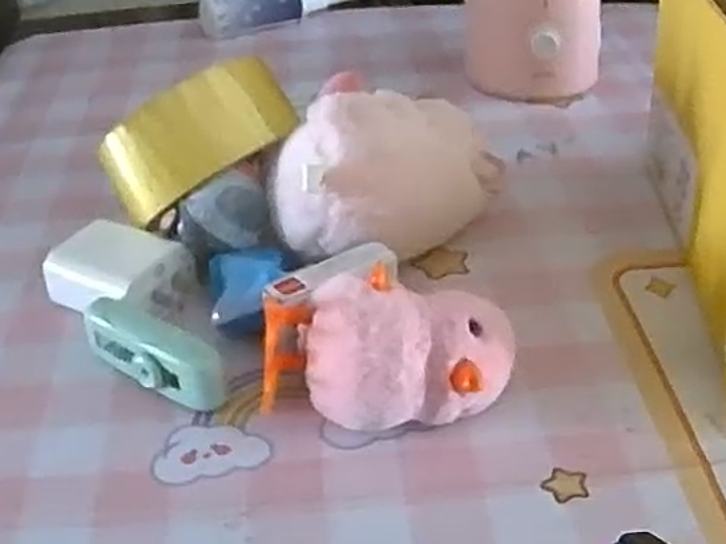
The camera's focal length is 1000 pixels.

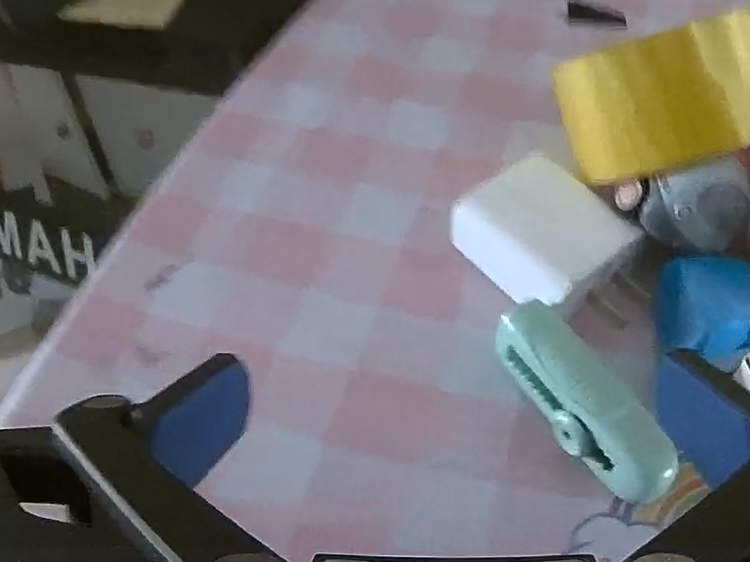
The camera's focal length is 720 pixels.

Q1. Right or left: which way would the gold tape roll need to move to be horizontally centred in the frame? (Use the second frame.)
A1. left

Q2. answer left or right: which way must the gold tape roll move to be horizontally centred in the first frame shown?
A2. right

